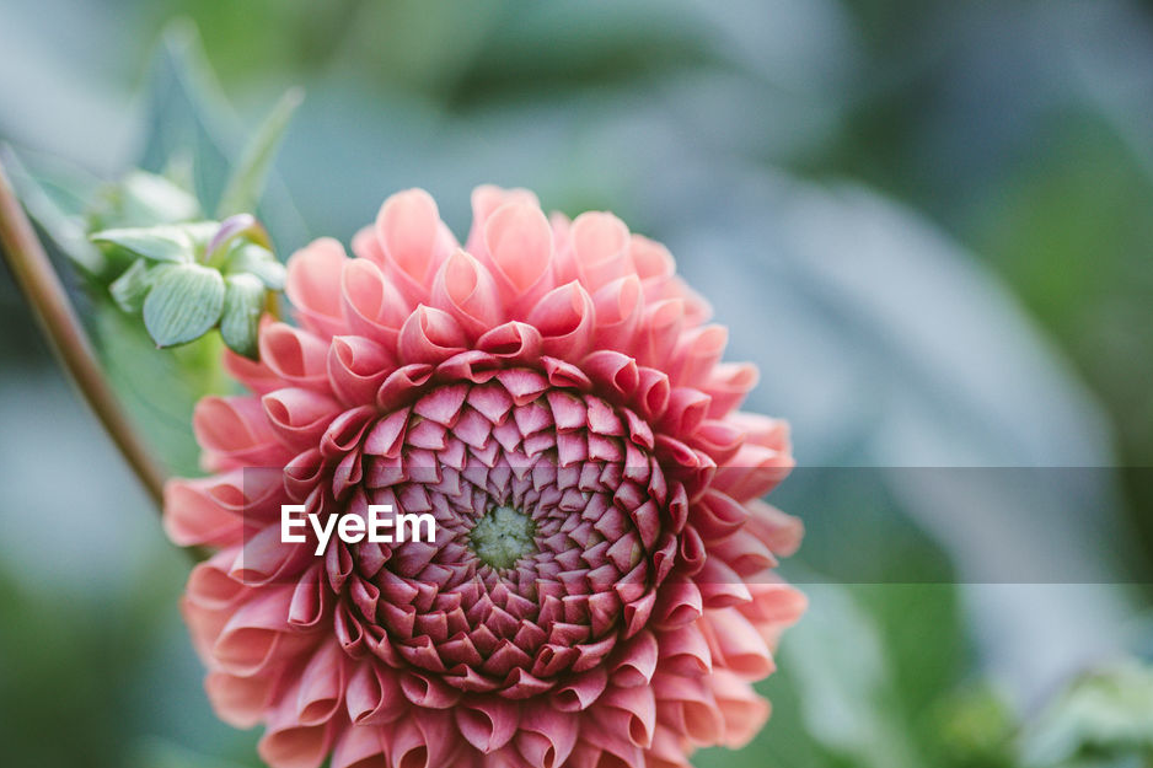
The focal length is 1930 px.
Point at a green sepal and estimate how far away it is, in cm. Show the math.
Location: (259, 157)
Opposite edges: (228, 214), (295, 89)
Apparent size = √((295 − 228)² + (214 − 89)²) = 142 px
Real size ≈ 2.3 cm
Distance = focal length × real size / apparent size = 1930 × 2.3 / 142 = 31.3 cm
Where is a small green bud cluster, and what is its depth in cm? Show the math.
Location: (187, 267)
Opposite edges: (113, 209), (259, 318)
Apparent size = √((259 − 113)² + (318 − 209)²) = 182 px
Real size ≈ 2.7 cm
Distance = focal length × real size / apparent size = 1930 × 2.7 / 182 = 28.6 cm
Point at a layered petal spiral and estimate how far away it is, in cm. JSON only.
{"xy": [520, 551], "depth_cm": 28.9}
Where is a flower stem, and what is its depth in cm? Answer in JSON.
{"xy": [35, 262], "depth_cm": 29.2}
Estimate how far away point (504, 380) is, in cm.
28.2
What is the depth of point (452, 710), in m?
0.287
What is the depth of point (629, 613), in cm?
28.2
